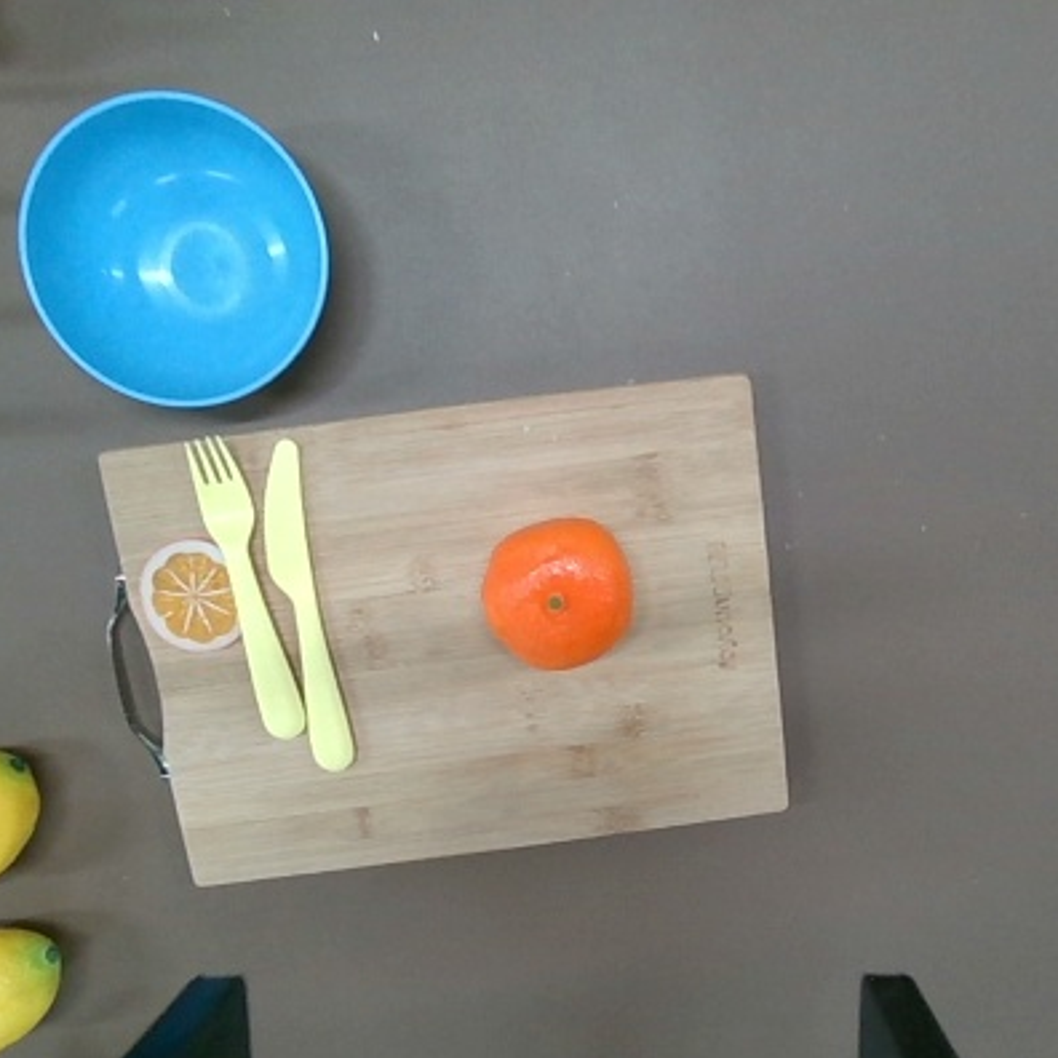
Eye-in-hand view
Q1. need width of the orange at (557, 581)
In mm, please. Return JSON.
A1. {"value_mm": 68}

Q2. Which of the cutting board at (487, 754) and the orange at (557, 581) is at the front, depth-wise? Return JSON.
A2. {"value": "orange"}

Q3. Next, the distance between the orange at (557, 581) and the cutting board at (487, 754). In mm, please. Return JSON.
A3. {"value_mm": 124}

